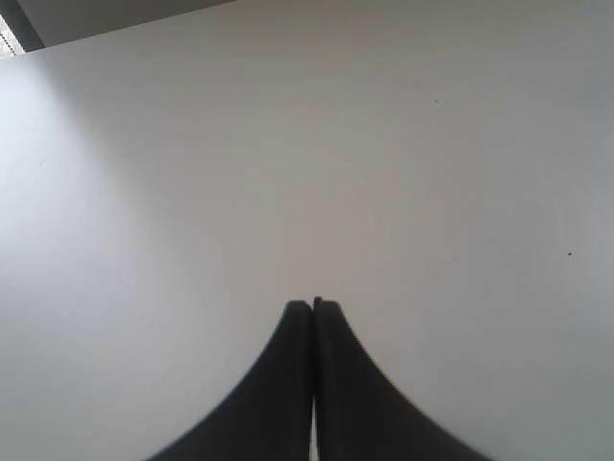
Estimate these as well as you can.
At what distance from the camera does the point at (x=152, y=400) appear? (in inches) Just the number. 9.2
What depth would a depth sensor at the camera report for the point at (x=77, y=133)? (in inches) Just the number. 18.2
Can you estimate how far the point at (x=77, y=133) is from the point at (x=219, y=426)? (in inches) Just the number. 18.1
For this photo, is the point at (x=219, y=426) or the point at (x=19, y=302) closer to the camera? point at (x=219, y=426)
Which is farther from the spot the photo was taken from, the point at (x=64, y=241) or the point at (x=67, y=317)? point at (x=64, y=241)
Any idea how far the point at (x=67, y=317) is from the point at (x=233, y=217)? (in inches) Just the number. 4.6
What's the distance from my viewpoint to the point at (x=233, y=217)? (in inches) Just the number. 12.8
